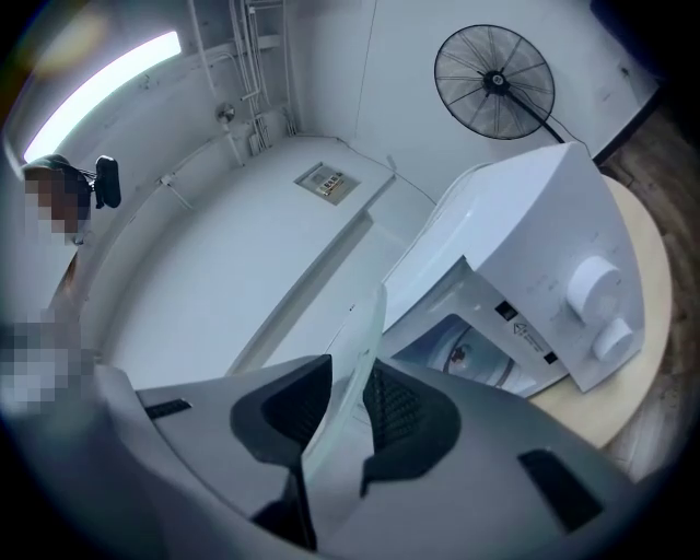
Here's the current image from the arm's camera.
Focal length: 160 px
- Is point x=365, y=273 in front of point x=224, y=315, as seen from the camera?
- no
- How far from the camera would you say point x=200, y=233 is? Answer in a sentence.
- The camera is 1.20m from point x=200, y=233.
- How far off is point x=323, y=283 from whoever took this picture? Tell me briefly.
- Close to 1.34m.
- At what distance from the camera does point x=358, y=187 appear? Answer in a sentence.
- Its depth is about 1.54m.
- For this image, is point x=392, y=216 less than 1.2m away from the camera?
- no
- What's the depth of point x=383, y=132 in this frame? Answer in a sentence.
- It's roughly 1.36m from the lens.
